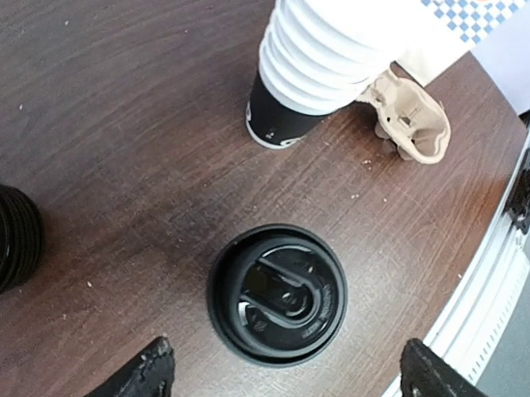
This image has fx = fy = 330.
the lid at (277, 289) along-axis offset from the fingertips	7 centimeters
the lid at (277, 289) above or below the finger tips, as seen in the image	above
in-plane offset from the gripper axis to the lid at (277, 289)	left: 1 centimeter and down: 4 centimeters
